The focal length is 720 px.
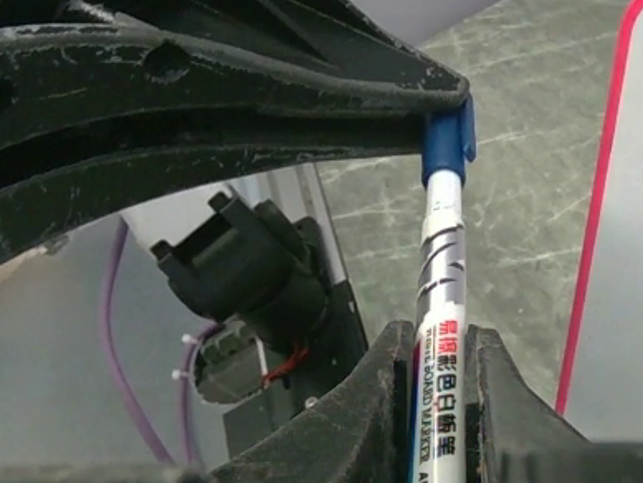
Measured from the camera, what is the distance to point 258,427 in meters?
0.56

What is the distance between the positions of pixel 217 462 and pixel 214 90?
45.6cm

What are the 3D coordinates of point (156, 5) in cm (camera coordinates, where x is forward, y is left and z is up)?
(17.2, 3.6, 5.3)

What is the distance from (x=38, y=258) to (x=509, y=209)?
52.3 centimetres

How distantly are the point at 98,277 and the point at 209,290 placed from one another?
12.52 inches

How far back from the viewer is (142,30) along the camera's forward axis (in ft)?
0.47

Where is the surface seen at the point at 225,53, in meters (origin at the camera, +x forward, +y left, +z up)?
(0.155, 0.019, 0.038)

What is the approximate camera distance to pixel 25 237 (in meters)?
0.16

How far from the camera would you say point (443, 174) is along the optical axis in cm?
17.2

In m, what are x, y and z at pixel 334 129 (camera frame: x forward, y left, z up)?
(0.181, -0.004, 0.027)

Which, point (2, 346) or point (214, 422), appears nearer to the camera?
point (214, 422)

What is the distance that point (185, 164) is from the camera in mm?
172

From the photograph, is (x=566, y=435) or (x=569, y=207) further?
(x=569, y=207)

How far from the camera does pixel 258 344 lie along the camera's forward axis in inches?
23.76

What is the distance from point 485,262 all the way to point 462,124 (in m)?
0.38

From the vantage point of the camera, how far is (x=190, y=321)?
669mm

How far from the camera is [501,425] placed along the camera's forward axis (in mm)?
87

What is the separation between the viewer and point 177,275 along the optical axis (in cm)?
48.5

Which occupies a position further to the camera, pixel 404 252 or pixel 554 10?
pixel 554 10

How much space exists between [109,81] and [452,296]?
0.08 m

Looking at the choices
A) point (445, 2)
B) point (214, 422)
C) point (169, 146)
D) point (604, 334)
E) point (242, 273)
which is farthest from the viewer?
point (445, 2)

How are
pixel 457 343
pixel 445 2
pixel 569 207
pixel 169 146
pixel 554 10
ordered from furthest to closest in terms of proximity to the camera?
pixel 445 2 > pixel 554 10 > pixel 569 207 > pixel 169 146 > pixel 457 343
